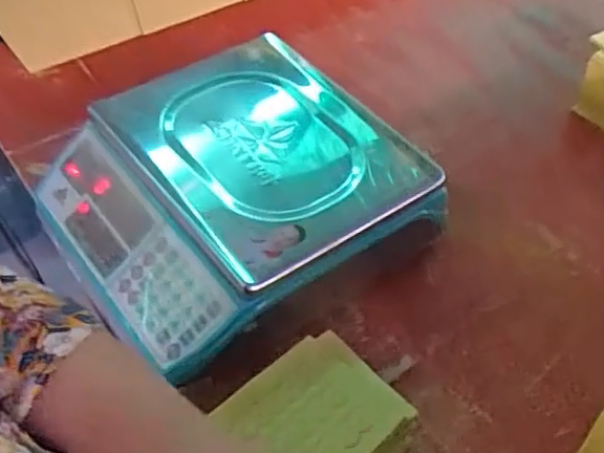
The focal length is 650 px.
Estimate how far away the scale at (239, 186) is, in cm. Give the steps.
Edges: (78, 280), (361, 103)
Real span: about 33.3 cm
Span in the image = sqrt((361 - 78)^2 + (280 - 103)^2) = 334 px
Distance = focal length * real span / span in the image = 650 * 33.3 / 334 = 64.8 cm
